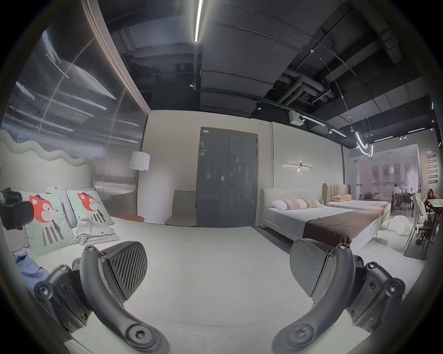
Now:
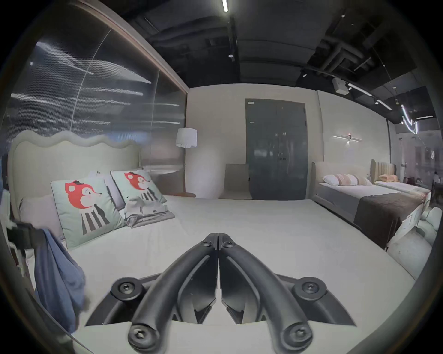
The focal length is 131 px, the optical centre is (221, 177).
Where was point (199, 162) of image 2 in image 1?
[151, 185]
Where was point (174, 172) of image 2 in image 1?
[127, 193]
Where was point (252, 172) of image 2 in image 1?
[202, 198]
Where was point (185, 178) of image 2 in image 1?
[137, 200]
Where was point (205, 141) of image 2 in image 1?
[159, 165]
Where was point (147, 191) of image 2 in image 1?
[96, 212]
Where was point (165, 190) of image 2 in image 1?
[116, 211]
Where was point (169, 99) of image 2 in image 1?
[130, 118]
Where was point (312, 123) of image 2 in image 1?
[263, 152]
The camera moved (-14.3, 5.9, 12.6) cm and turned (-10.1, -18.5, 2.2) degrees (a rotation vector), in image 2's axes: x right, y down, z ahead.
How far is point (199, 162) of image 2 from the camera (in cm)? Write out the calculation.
Match in image 1: (151, 185)
Lens distortion: too large to triangulate
Depth ~ 289.2 cm
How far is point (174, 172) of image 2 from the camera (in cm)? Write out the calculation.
Match in image 1: (127, 193)
Lens distortion: too large to triangulate
Depth ~ 250.5 cm
